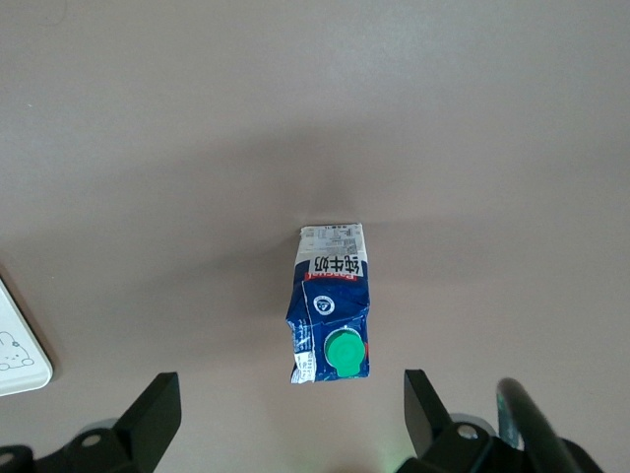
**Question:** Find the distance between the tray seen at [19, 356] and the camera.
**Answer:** 56.0 centimetres

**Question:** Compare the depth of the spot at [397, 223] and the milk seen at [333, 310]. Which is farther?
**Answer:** the spot at [397, 223]

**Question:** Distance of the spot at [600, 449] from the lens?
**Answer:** 59.3 centimetres

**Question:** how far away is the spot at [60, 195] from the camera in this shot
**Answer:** 47.4 centimetres

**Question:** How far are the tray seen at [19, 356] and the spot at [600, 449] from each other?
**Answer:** 90.1 centimetres

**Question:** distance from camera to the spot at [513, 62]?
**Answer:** 40.2 centimetres

